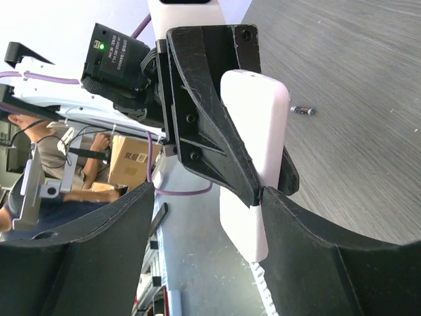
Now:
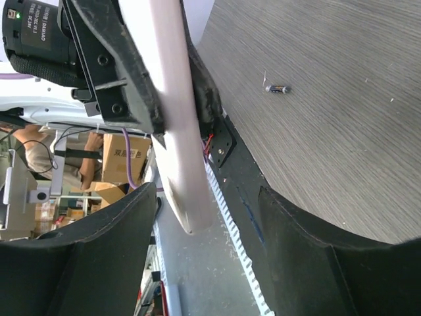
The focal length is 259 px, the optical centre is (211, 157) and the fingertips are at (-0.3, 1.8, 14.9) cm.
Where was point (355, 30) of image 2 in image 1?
[383, 65]
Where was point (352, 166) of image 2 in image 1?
[373, 187]
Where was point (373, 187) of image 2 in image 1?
[394, 208]
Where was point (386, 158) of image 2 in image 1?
[408, 183]
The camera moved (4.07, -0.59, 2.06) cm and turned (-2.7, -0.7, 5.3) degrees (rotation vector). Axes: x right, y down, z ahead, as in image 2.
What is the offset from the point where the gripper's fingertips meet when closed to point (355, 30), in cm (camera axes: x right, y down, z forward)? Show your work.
Match in image 1: (383, 65)
Lens distortion: small
Without the rotation = (383, 65) rotated by (2.7, 0.7, -5.3) degrees = (381, 34)
Shift in x = 381 - 355 = 26 px
Pixels from centre = 381 - 211 = 170 px
Depth = (focal length * move right - pixels from centre * move ahead) / shift = (259 * 4.07 - 170 * 2.06) / 26 = (1054.13 - 350.2) / 26 = 703.93 / 26 = 27.1 cm
Right of the camera ≈ 15.3 cm
Down from the camera ≈ -13.5 cm
From the fingertips = (right, down, depth) - fingertips = (15.3, -13.5, 27.1) - (-0.3, 1.8, 14.9) = (15.6, -15.3, 12.2) cm
Between the fingers? no
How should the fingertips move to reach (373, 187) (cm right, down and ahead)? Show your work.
Match in image 1: (394, 208)
Lens distortion: small
Without the rotation = (394, 208) rotated by (2.7, 0.7, -5.3) degrees = (401, 179)
Shift in x = 401 - 373 = 28 px
Pixels from centre = 401 - 211 = 190 px
Depth = (focal length * move right - pixels from centre * move ahead) / shift = (259 * 4.07 - 190 * 2.06) / 28 = (1054.13 - 391.4) / 28 = 662.73 / 28 = 23.7 cm
Right of the camera ≈ 15.1 cm
Down from the camera ≈ 2.7 cm
From the fingertips = (right, down, depth) - fingertips = (15.1, 2.7, 23.7) - (-0.3, 1.8, 14.9) = (15.4, 0.9, 8.8) cm
Between the fingers? no
